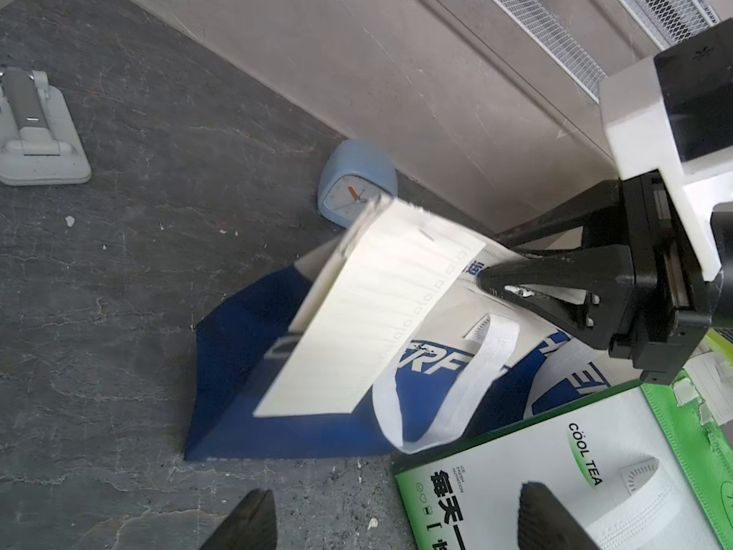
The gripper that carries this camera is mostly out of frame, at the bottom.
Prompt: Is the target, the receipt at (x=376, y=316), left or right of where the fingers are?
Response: Left

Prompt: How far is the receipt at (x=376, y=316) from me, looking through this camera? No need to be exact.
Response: 22 centimeters

